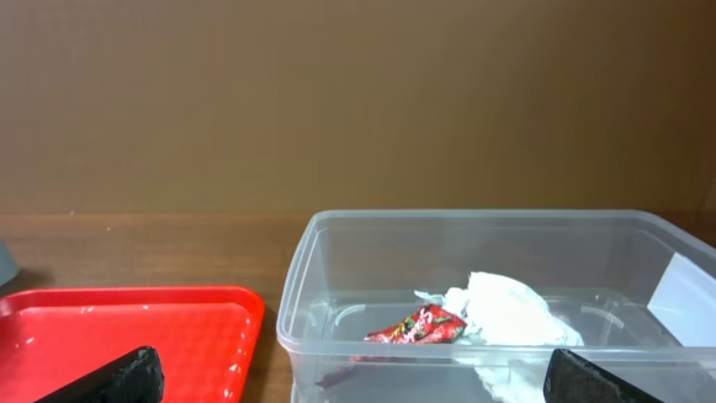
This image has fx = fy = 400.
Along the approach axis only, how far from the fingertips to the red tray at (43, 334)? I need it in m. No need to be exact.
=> 0.23m
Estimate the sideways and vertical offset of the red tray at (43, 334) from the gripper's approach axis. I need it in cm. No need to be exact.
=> 30cm left / 19cm down
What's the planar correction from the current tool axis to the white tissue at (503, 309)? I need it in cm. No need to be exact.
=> 12cm right / 12cm down
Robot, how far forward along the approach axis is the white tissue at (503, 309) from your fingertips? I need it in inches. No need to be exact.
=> 7in
